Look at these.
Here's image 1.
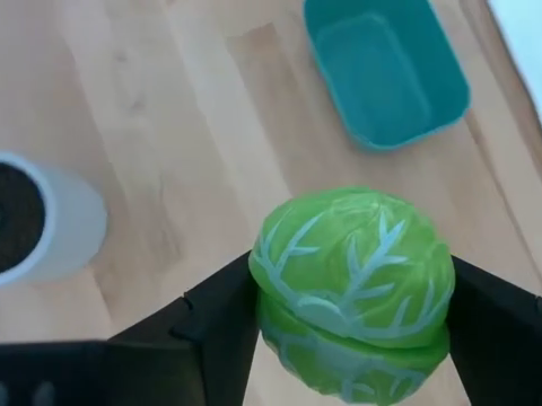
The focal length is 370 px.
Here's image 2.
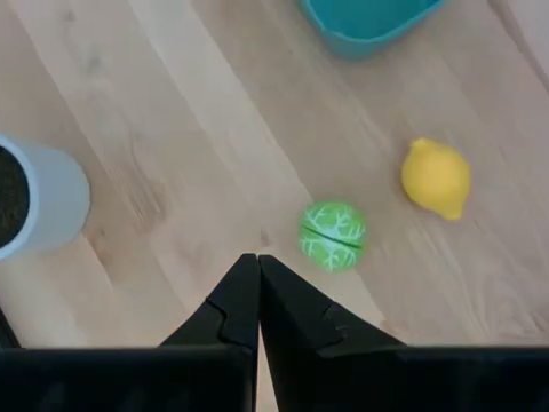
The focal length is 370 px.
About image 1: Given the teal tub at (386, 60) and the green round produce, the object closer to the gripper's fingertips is the green round produce.
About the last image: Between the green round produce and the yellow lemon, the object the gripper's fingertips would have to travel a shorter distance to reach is the green round produce.
